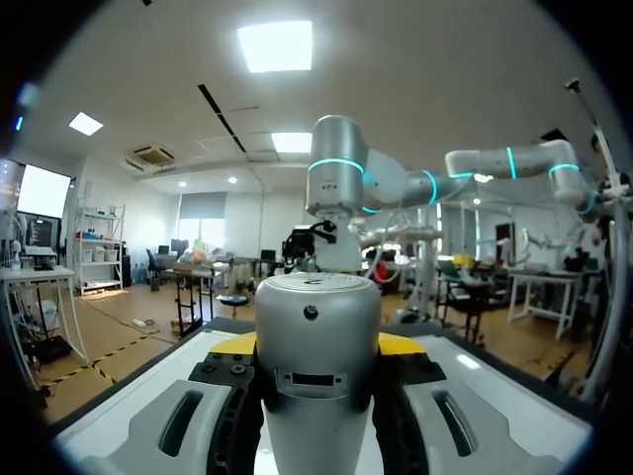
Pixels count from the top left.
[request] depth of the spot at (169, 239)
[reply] about 4.69 meters
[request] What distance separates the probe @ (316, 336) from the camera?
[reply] about 0.07 meters
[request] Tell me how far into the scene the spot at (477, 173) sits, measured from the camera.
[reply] about 0.48 meters
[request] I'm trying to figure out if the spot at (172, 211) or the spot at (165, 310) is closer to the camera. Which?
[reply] the spot at (165, 310)
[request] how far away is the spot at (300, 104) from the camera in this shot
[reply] about 2.04 meters
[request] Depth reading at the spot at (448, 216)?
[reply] about 4.70 meters
